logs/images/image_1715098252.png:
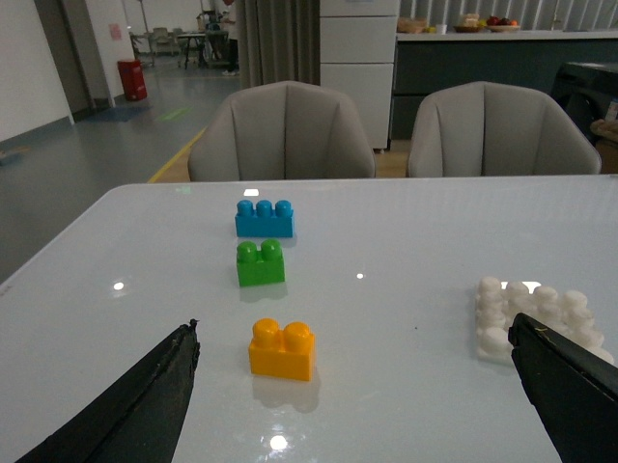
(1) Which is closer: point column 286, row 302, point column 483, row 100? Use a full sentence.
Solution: From the camera's viewpoint, the closer of point column 286, row 302 and point column 483, row 100 is point column 286, row 302.
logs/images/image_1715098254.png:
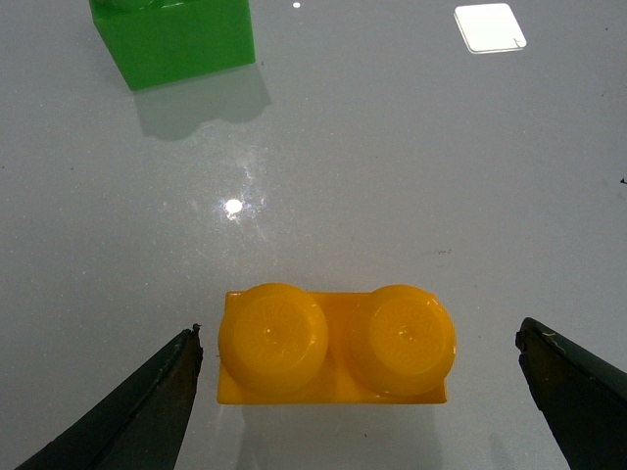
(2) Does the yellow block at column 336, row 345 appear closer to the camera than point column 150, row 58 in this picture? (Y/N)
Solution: Y
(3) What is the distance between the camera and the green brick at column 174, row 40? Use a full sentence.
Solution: The camera sees the green brick at column 174, row 40 at a depth of 0.170 m.
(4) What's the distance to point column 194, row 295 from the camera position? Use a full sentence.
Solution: Relative to the camera, point column 194, row 295 sits at a depth of 0.157 m.
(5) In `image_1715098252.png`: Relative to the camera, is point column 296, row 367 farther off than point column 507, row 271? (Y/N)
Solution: N
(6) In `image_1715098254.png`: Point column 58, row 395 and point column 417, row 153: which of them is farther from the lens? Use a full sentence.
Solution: Checking point column 58, row 395 against point column 417, row 153, the farther from the camera turns out to be point column 417, row 153.
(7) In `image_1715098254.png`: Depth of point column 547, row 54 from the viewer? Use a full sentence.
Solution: The depth of point column 547, row 54 is 0.218 m.
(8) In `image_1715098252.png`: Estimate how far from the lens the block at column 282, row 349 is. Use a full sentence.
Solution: Looking through the camera, the block at column 282, row 349 is about 0.383 m away.
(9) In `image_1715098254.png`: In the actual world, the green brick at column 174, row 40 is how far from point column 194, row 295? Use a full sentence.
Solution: The actual distance between the green brick at column 174, row 40 and point column 194, row 295 is close to 0.111 m.
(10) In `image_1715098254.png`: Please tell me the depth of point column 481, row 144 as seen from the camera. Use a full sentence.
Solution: The distance between the lens and point column 481, row 144 is 0.192 m.
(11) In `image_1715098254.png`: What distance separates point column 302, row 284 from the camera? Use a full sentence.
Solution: The range from the camera to point column 302, row 284 is 0.161 m.
